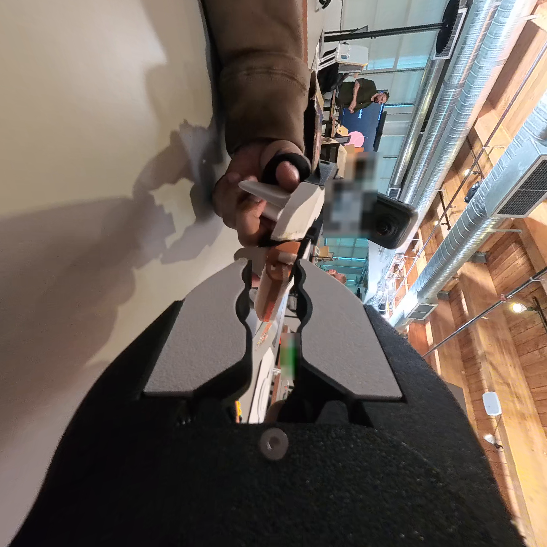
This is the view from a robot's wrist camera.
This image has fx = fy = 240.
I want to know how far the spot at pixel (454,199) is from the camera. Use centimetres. ~453.3 cm
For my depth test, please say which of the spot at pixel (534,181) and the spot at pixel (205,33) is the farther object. the spot at pixel (534,181)
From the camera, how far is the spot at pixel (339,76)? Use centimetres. ~321.6 cm
